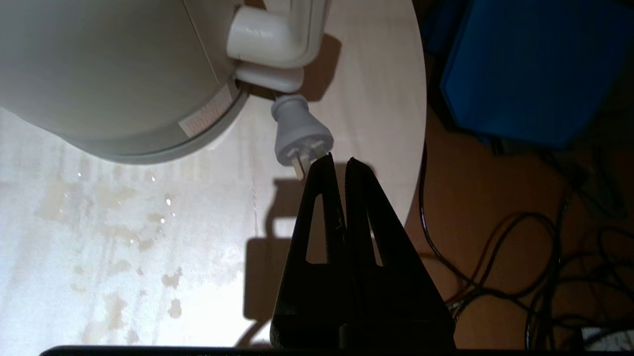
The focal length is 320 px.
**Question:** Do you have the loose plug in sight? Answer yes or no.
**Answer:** Yes

